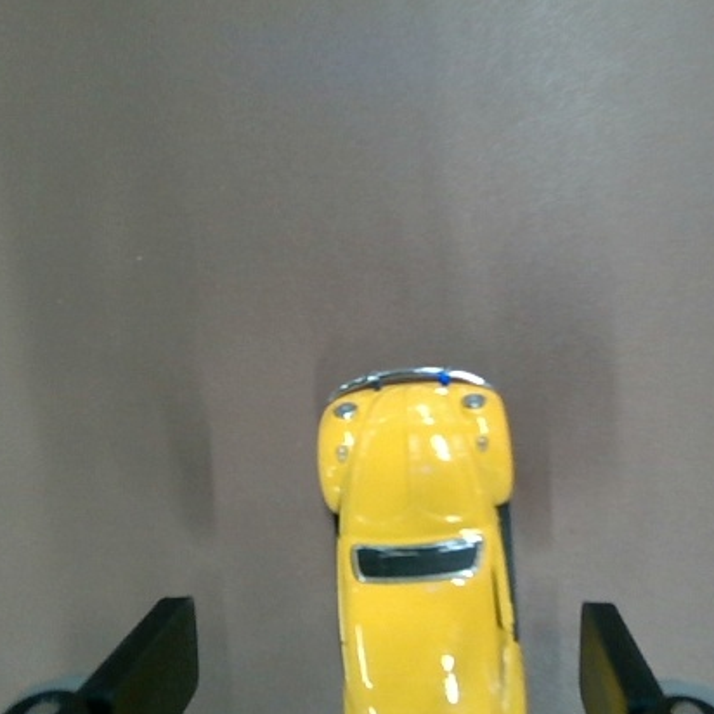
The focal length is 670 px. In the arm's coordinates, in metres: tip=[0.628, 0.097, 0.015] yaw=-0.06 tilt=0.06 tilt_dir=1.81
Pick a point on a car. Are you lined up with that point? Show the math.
Car: at (421, 588)
Going straight down, the gripper lands at: (395, 617)
Error right in the image ≈ 0.007 m
Error up in the image ≈ 0.013 m
Image right, in the arm's axes = (cos(yaw), sin(yaw)) = (cos(-0.06), sin(-0.06)) = (0.998, -0.060)
Image up, in the arm's axes = (-sin(yaw), cos(yaw)) = (0.060, 0.998)
Move = error right × image right + error up × image up = 0.007 × (0.998, -0.060) + 0.013 × (0.060, 0.998) = (0.008, 0.013) m
Target = tip + move = (0.628, 0.097) + (0.008, 0.013) = (0.636, 0.110) m
Length of the move = √(0.008² + 0.013²) = 0.015 m
Lined up (within 0.02 m)? 0.015 < 0.02, so yes
